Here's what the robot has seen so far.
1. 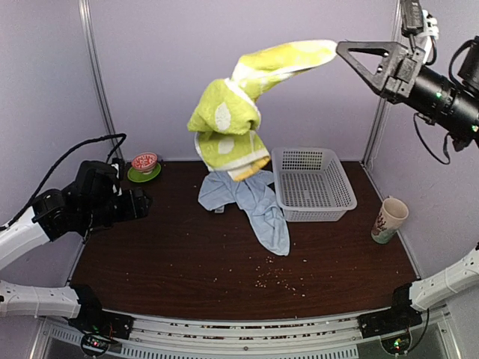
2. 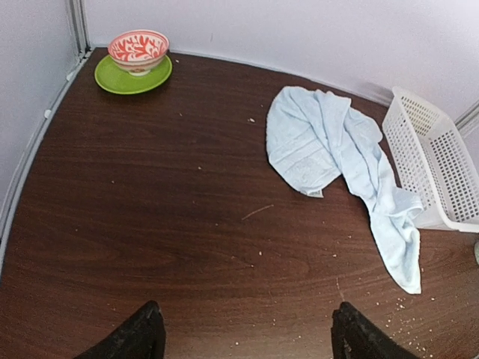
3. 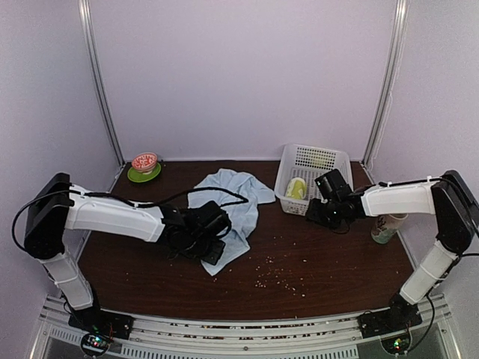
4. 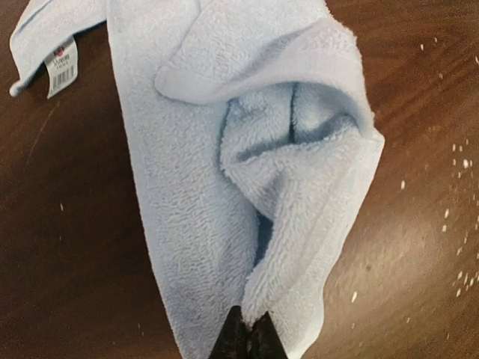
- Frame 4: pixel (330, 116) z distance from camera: 4.3 inches
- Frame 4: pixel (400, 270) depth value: 5.0 inches
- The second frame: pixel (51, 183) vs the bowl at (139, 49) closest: Pixel (51, 183)
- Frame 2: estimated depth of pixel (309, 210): 15.3 inches
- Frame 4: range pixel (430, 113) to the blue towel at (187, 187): 6.3 inches
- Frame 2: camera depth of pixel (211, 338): 10.5 inches
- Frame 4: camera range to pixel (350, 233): 5.1 inches
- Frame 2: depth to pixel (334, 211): 15.8 inches
